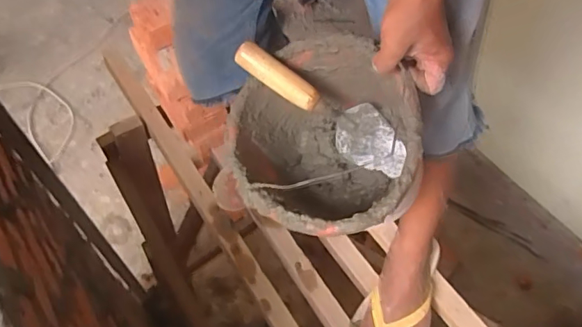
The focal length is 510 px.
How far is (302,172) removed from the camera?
2.198 feet

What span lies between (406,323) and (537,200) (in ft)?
4.576

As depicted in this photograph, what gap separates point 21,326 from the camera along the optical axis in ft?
1.901

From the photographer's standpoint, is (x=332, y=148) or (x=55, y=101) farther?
(x=55, y=101)

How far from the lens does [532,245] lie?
206.2 cm

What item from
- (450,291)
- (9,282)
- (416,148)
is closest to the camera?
(416,148)

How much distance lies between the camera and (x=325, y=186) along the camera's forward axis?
652mm

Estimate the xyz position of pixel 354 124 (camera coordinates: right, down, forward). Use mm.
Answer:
(83, -52, 648)

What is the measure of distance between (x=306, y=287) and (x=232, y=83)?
16.02 inches

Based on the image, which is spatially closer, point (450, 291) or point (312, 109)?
point (312, 109)

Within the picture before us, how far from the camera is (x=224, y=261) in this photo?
218.9cm

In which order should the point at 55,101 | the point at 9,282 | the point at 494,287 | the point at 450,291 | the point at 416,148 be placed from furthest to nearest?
the point at 55,101, the point at 494,287, the point at 450,291, the point at 9,282, the point at 416,148

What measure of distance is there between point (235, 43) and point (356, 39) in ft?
0.570

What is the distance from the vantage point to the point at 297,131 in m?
0.690

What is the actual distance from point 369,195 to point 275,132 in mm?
147

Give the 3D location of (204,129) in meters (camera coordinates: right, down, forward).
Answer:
(-0.170, -0.070, 1.002)

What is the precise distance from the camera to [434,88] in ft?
1.684

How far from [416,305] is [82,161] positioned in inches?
75.48

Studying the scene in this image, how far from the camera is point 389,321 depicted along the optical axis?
82.7 centimetres

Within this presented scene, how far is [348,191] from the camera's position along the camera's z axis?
2.120ft

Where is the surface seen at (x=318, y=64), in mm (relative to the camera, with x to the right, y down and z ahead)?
(36, -129, 644)

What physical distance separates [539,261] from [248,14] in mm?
1842

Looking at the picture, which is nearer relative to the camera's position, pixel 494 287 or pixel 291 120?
pixel 291 120
